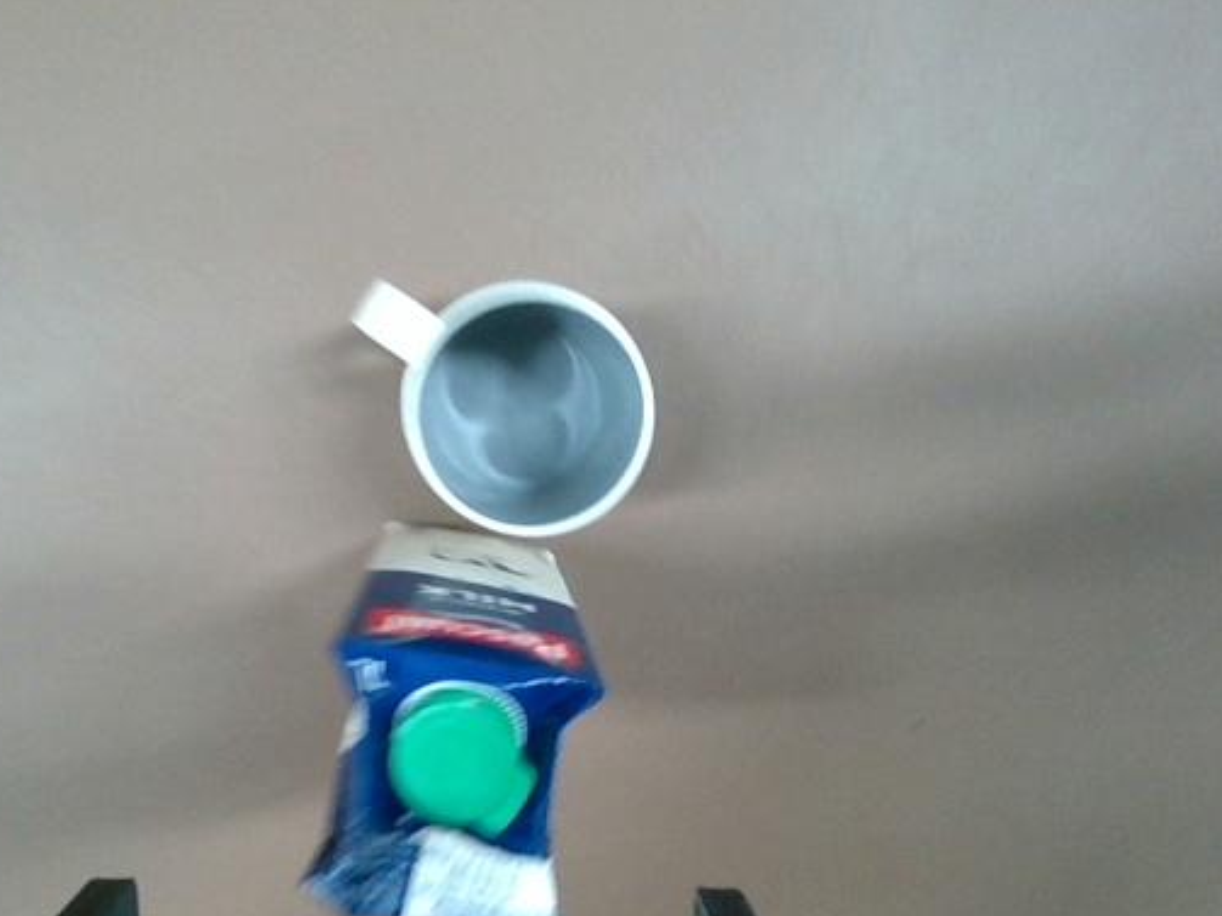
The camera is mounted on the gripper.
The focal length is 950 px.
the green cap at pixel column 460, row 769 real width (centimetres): 3.8
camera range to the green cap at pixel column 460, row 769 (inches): 9.3
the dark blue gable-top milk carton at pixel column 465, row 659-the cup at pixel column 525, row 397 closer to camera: dark blue gable-top milk carton
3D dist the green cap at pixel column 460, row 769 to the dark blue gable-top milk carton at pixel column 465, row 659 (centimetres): 2.8
